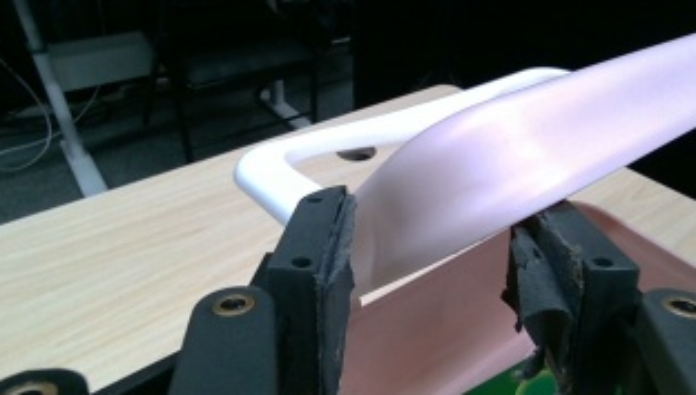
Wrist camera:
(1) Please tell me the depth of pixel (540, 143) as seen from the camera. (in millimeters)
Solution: Depth: 90 mm.
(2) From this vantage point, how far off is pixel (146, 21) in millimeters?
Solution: 1761 mm, roughly.
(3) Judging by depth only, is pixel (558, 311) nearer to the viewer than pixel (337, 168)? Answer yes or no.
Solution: yes
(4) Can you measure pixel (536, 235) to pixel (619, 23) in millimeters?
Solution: Estimated: 1005 mm.
